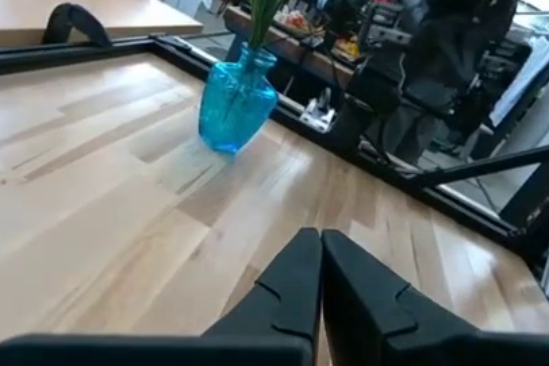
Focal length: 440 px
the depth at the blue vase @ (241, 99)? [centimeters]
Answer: Looks like 50.2 centimeters.
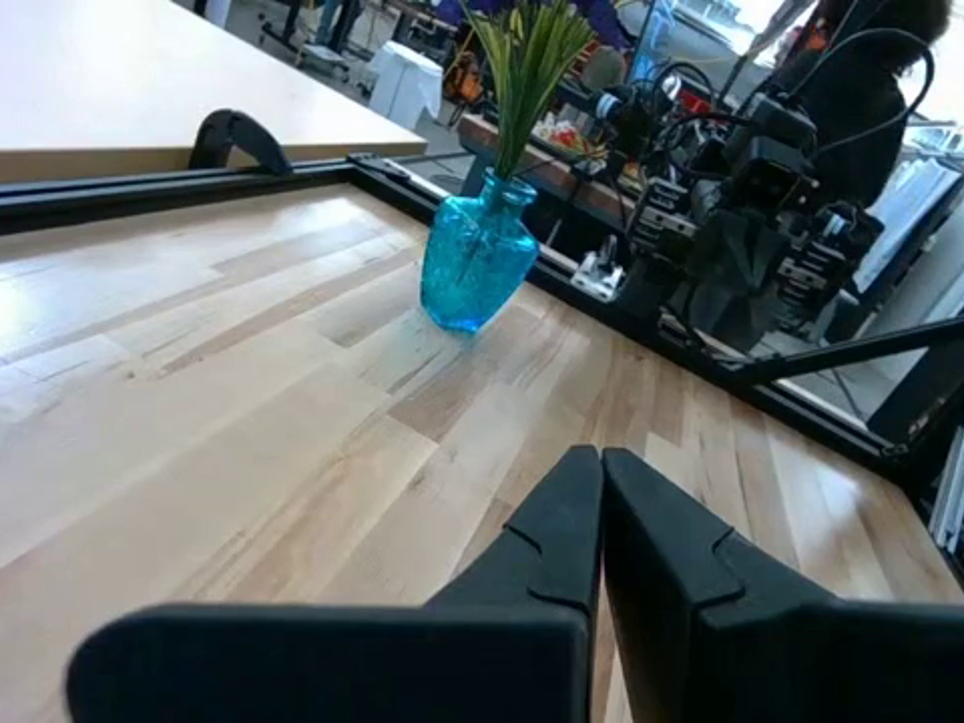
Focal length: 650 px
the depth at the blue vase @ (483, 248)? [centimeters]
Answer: Looks like 49.8 centimeters.
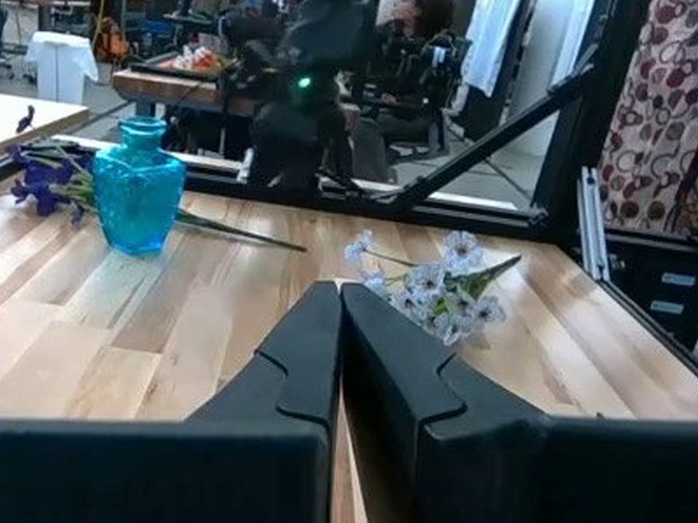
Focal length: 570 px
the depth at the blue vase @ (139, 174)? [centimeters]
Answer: Looks like 50.5 centimeters.
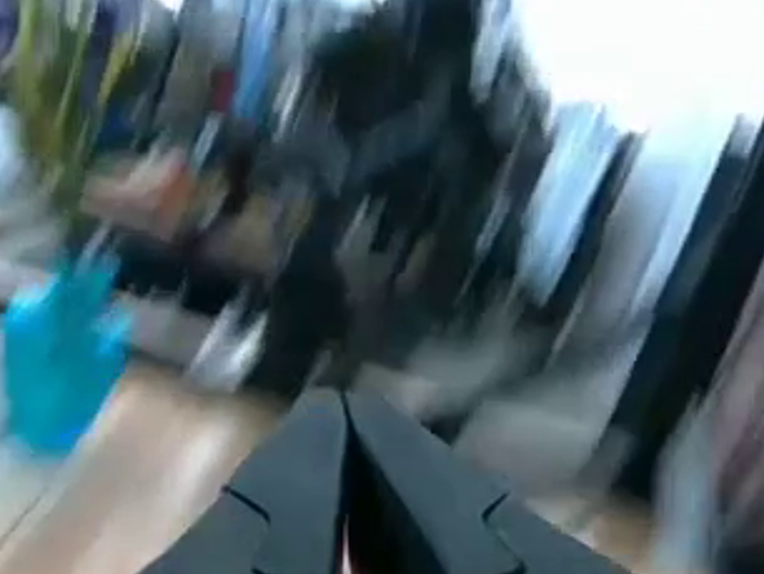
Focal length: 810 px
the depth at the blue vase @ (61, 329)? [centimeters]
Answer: Looks like 53.0 centimeters.
